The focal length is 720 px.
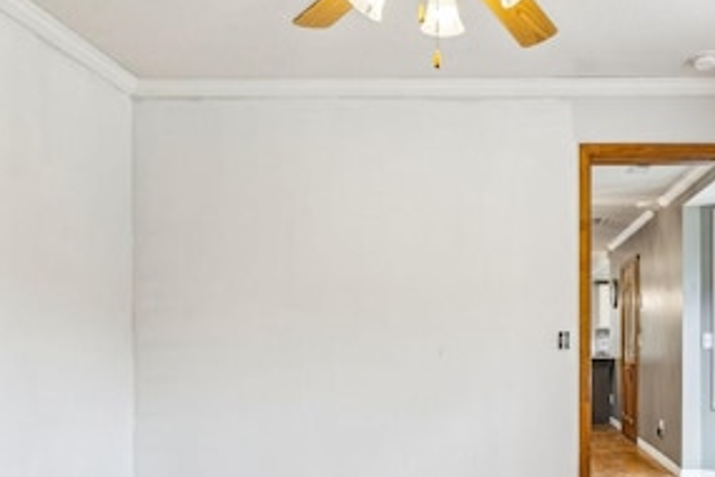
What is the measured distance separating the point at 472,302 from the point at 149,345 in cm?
157

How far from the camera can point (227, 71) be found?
3.67 meters

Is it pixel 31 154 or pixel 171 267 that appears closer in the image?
pixel 31 154

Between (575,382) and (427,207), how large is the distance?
1111 mm

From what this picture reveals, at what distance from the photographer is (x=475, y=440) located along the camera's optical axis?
10.9 feet

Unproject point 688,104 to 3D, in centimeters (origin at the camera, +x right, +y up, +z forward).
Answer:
(160, 66, 331)

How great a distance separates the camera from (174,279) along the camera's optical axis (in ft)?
12.3

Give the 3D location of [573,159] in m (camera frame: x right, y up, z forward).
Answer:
(1.04, 0.38, 3.39)

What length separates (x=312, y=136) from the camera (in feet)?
12.1

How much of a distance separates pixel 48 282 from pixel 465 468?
1916 millimetres

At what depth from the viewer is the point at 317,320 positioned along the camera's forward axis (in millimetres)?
3572

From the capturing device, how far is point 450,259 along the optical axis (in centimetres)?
347

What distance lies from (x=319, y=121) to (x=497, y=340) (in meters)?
1.36

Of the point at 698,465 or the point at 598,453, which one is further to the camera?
the point at 598,453

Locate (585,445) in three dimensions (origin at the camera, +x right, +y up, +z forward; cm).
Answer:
(108, -98, 319)

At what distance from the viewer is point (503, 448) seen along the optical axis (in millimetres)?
3295

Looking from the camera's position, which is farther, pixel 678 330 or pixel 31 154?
pixel 678 330

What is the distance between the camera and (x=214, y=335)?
366 cm

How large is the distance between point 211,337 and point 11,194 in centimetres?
106

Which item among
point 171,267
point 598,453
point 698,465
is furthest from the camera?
point 598,453

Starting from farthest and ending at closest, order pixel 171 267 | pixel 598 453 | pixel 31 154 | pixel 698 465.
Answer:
1. pixel 598 453
2. pixel 698 465
3. pixel 171 267
4. pixel 31 154

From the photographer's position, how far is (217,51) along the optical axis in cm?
344

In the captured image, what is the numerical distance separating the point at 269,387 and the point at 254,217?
83 centimetres
